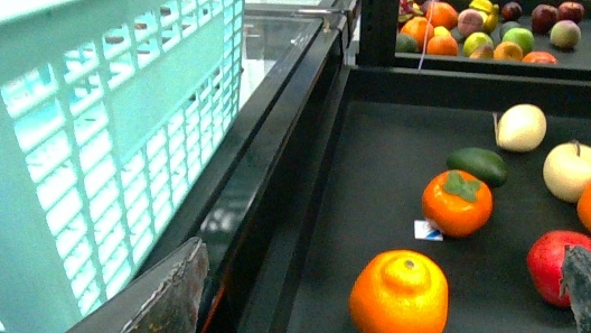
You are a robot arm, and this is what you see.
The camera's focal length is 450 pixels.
* **fingertip distance (the teal basket seen at [88, 113]) (centimetres):** 17.6
